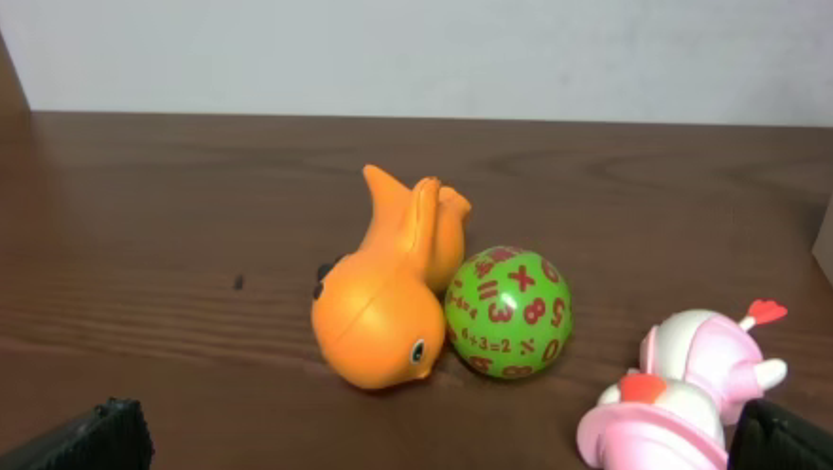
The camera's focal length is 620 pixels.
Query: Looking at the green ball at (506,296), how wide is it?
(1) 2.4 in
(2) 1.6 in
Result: (1)
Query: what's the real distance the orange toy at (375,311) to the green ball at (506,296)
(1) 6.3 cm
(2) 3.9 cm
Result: (1)
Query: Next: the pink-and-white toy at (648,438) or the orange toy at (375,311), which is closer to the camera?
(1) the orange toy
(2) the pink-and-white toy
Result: (2)
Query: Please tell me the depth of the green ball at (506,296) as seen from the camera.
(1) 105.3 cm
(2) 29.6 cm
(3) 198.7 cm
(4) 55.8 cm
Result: (2)
